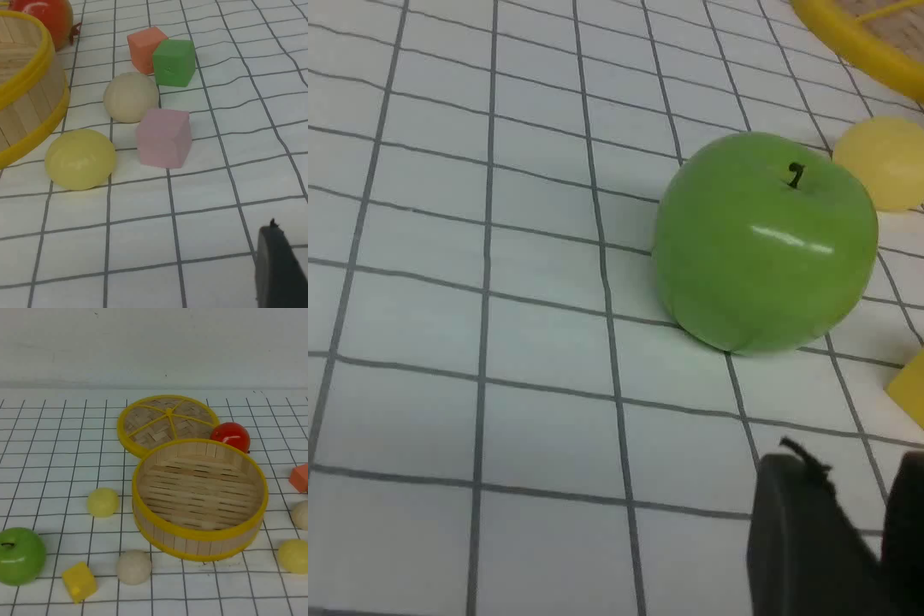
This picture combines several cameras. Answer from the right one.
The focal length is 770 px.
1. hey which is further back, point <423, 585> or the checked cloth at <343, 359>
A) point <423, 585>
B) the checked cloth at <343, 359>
B
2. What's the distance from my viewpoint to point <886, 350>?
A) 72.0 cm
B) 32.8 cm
B
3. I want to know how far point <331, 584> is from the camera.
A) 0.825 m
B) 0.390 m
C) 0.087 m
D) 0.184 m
D
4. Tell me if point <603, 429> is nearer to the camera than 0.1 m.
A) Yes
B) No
B
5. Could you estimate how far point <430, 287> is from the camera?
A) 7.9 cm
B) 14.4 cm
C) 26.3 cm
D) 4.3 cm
C
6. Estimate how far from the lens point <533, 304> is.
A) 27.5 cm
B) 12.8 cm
A
